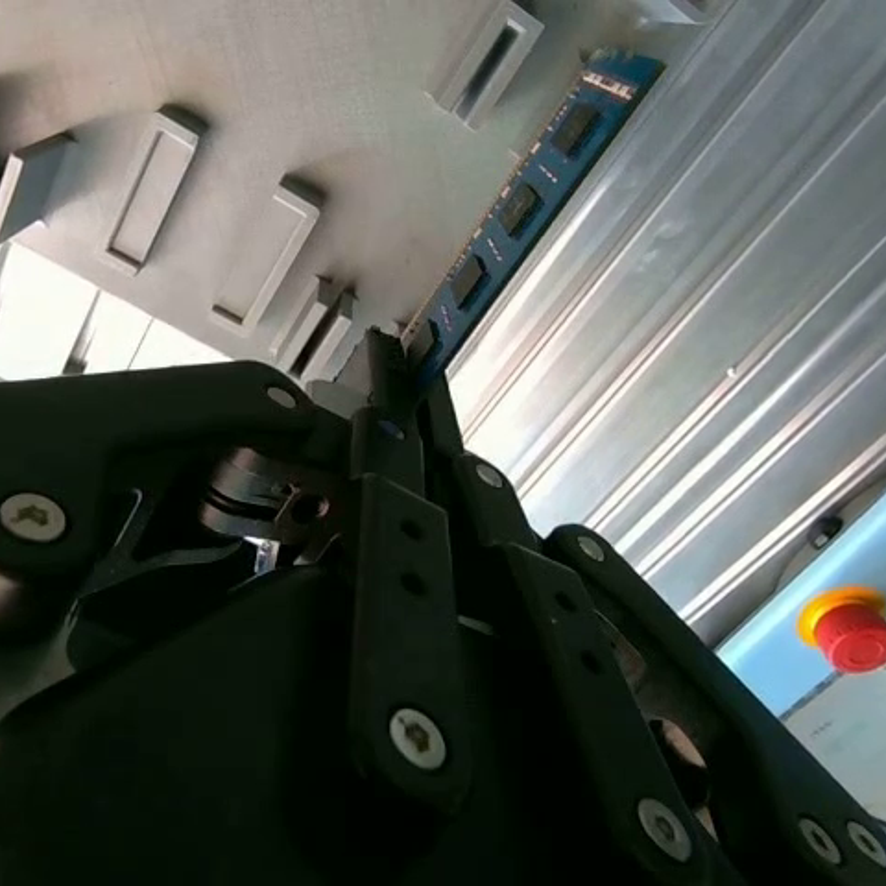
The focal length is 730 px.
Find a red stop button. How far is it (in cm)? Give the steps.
Location: (857, 634)
Edges: (831, 589), (861, 672)
Size in the image = √((861 − 831)² + (672 − 589)²) = 88 px
Physical size ≈ 3.6 cm
Distance = focal length × physical size ÷ size in the image = 730 × 3.6 ÷ 88 = 29.9 cm
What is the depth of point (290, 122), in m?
0.250
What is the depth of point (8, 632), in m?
0.072
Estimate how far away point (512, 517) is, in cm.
12.3
